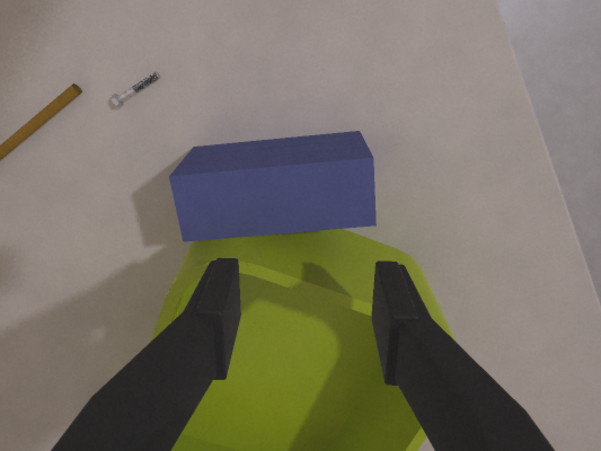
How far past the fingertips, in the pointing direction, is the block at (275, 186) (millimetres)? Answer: ~39 mm
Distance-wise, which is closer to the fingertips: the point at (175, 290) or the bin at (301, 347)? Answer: The point at (175, 290)
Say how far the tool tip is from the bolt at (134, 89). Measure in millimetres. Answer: ~135 mm
